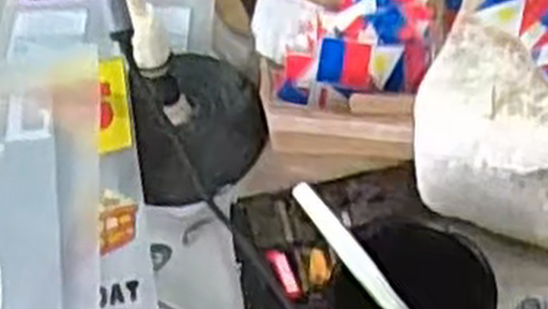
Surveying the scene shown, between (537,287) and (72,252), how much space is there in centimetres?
26.5

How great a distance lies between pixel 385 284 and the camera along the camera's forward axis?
1.716 feet

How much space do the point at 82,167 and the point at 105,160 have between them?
0.051ft

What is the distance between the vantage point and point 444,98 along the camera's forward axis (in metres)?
0.539

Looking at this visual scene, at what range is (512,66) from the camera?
1.774 ft

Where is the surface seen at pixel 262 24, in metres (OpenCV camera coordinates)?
(-0.007, -0.079, 0.658)

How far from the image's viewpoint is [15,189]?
2.090 ft

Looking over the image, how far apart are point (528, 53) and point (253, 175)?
20.1 cm

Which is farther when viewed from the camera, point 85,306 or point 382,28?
point 382,28

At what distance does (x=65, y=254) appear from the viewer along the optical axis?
1.986ft

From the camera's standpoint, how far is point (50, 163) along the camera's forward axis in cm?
64.6

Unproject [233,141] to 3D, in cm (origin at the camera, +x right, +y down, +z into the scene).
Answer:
(-2.5, -0.8, 67.2)

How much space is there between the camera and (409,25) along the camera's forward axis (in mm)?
659

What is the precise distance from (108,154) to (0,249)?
0.282 feet

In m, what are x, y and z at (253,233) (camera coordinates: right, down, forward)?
(-0.012, 0.048, 0.643)

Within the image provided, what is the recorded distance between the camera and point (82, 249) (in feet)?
1.996

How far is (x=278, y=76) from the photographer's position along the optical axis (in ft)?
2.157

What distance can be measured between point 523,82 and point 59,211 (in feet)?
0.900
